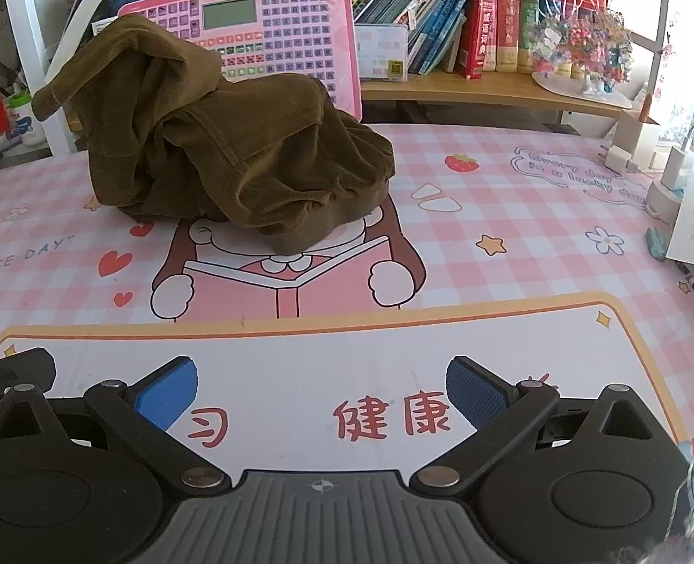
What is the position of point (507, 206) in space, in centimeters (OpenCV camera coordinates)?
(15.1, -6.9, 35.2)

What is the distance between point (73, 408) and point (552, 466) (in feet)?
0.323

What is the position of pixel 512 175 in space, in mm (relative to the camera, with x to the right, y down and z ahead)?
(180, -113, 396)

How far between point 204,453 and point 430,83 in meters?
0.515

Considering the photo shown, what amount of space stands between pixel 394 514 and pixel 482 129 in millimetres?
516

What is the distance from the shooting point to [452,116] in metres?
0.511

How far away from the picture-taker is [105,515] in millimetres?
42

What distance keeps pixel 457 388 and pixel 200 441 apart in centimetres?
14.6

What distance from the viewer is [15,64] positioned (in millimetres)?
522

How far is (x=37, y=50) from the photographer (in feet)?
1.178

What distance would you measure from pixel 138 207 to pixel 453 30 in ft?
1.548

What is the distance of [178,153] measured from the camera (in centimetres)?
27.4

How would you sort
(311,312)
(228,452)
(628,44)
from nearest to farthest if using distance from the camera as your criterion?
1. (228,452)
2. (311,312)
3. (628,44)

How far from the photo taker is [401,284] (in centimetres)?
28.3

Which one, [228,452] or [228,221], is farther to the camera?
[228,221]

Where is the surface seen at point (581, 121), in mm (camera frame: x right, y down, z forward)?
(506, -332, 701)

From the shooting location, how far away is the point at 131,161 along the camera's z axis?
269 mm

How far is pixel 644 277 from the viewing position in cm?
28.3

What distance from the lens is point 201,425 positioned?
205 millimetres

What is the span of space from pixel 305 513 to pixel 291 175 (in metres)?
0.266

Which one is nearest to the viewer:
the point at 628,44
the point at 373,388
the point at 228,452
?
the point at 228,452

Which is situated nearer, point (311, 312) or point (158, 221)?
point (311, 312)

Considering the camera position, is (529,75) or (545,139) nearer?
(545,139)
